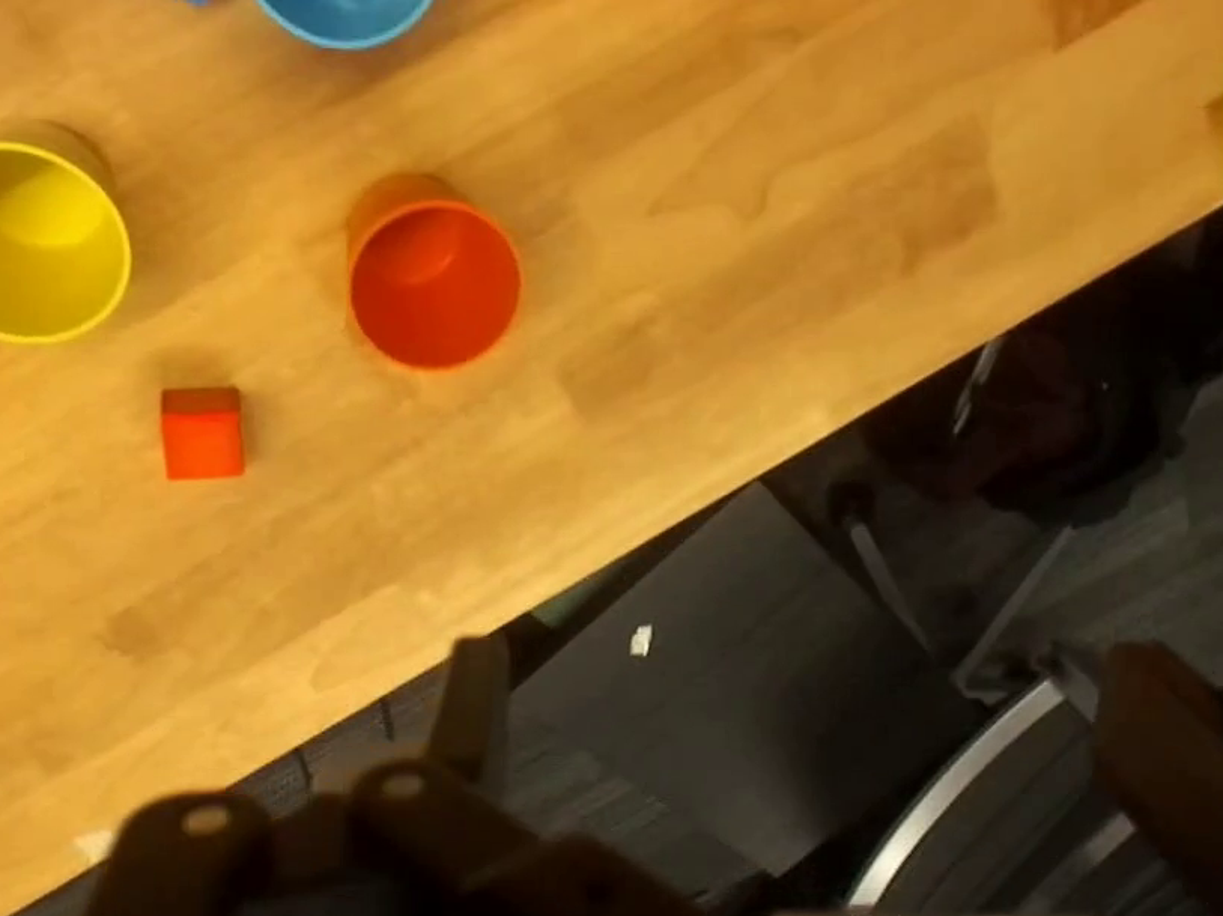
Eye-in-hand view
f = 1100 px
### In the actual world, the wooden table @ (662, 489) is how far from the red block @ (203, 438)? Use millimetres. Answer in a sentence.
The distance from the wooden table @ (662, 489) to the red block @ (203, 438) is 268 millimetres.

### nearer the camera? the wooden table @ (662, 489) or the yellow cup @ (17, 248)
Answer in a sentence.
Of the wooden table @ (662, 489) and the yellow cup @ (17, 248), the shallower in depth is the yellow cup.

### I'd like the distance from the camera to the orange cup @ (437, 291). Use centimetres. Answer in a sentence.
The orange cup @ (437, 291) is at a depth of 54.7 centimetres.

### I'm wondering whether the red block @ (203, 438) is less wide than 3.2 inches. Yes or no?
yes

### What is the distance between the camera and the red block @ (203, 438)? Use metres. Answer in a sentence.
The camera is separated from the red block @ (203, 438) by 0.539 metres.

